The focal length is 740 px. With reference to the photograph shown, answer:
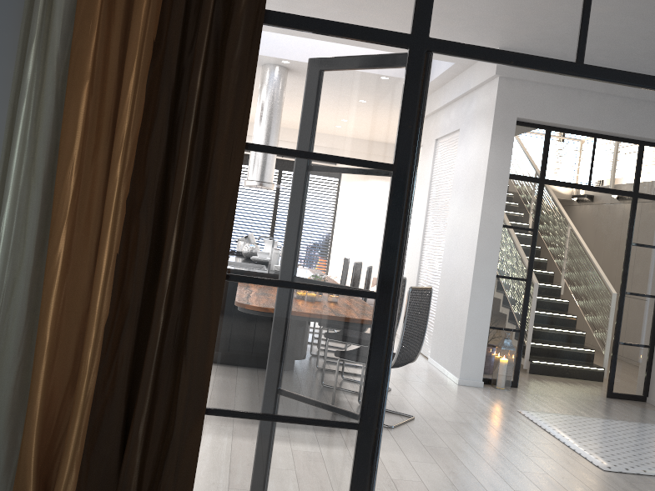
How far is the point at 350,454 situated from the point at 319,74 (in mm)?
1508

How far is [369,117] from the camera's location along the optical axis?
9.57 feet

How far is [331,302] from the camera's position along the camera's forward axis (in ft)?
9.60

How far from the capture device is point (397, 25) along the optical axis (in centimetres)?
292

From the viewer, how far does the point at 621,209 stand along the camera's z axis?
11583 mm

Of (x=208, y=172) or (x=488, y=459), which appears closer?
(x=208, y=172)

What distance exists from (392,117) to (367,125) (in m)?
0.11

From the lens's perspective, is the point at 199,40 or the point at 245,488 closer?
the point at 199,40

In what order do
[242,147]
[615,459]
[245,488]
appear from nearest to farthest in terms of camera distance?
[242,147] < [245,488] < [615,459]

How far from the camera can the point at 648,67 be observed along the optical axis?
3.03m

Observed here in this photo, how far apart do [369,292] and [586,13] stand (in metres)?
1.45

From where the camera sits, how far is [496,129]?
7254mm

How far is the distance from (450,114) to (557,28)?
6.00m

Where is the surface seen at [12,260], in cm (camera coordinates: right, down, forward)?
(-106, 5, 252)

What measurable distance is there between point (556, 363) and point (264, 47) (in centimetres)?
678

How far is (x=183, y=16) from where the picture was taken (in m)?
2.51

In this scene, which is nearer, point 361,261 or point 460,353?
point 361,261

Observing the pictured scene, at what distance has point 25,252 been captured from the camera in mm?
2510

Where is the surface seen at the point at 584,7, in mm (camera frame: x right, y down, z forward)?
(1056, -977, 2990)

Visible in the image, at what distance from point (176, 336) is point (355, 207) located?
2.85ft

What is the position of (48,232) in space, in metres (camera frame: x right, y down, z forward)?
(-0.95, -0.04, 2.56)

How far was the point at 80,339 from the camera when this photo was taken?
8.30ft

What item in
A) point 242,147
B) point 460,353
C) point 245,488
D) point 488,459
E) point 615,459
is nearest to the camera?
point 242,147
